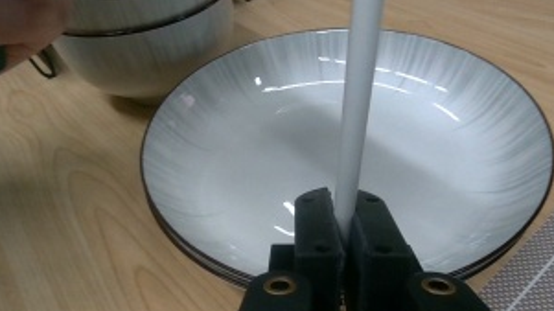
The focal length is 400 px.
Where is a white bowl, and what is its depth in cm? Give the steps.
Location: (135, 63)
Endpoints: (81, 77), (231, 31)
Size in the image = sqrt((231 - 81)**2 + (77 - 31)**2) = 157 px
Physical size ~ 9.4 cm
Distance from the camera = focal length * physical size / size in the image = 400 * 9.4 / 157 = 23.9 cm
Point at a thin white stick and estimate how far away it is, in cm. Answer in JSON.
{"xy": [370, 17], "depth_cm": 7.1}
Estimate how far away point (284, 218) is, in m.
0.186
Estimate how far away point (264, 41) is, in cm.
23.7
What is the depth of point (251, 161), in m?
0.211
